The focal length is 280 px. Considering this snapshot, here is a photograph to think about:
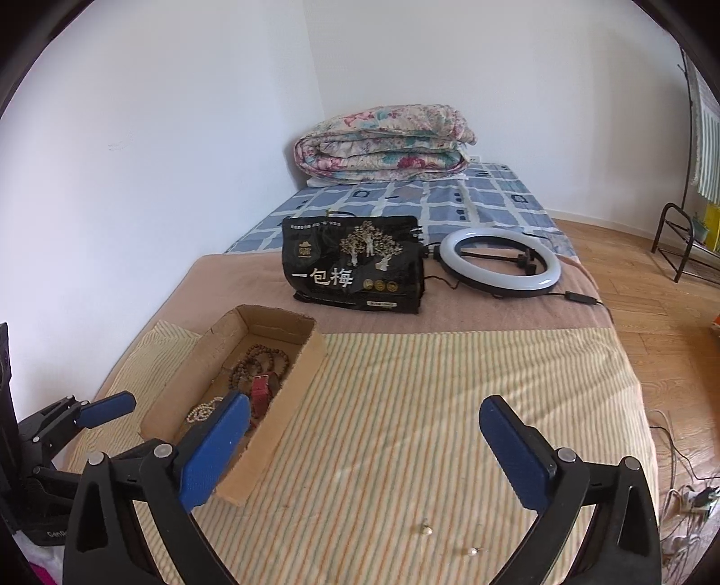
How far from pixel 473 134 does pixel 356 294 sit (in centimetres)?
90.1

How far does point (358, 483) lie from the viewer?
0.25 metres

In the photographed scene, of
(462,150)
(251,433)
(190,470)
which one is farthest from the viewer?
(462,150)

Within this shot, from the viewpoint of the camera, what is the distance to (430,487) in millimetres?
238

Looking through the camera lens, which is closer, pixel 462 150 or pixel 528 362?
pixel 528 362

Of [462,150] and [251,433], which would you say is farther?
[462,150]

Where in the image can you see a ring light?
(500, 263)

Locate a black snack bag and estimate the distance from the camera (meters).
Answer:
[355, 266], 0.437 meters

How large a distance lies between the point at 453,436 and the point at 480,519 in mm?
103

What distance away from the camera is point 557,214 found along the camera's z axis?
1.34 metres

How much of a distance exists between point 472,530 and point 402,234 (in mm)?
381

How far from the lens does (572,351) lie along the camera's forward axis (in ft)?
1.04

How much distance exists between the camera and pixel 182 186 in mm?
600

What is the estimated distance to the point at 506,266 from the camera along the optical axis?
1.620 ft

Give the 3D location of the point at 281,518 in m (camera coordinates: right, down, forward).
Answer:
(-0.087, 0.219, 0.227)

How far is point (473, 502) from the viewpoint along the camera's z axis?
216 mm

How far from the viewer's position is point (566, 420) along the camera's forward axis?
0.821 ft

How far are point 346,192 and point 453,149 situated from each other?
1.522ft

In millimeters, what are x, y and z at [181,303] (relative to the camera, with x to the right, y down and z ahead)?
(-437, -23, 568)
